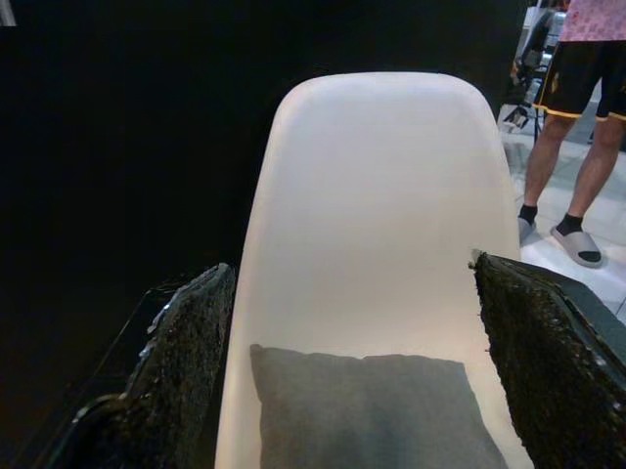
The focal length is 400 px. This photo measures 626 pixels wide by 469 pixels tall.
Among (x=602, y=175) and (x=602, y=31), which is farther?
(x=602, y=175)

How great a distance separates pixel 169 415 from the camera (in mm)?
68

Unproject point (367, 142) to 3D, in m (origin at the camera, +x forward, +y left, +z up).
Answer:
(0.453, -0.057, 0.104)

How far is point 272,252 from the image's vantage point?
468mm

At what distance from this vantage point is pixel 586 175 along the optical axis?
4.827ft

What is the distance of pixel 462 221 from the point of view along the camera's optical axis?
0.494m

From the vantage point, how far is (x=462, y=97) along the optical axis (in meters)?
0.454

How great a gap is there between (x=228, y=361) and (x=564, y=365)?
472 millimetres

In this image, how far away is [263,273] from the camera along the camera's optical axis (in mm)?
474

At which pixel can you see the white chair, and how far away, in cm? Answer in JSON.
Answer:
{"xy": [380, 226], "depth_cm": 48.9}

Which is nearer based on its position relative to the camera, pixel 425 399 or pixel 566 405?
pixel 566 405

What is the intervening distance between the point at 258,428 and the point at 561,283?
1.506 feet

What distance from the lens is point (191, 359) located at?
0.258 ft

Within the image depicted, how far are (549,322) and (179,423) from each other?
2.76 inches

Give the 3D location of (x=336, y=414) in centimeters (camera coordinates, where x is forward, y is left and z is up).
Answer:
(42.4, -2.1, -19.6)

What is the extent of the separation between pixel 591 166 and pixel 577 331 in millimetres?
1706

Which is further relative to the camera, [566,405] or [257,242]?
[257,242]

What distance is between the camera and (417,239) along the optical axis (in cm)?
50.3
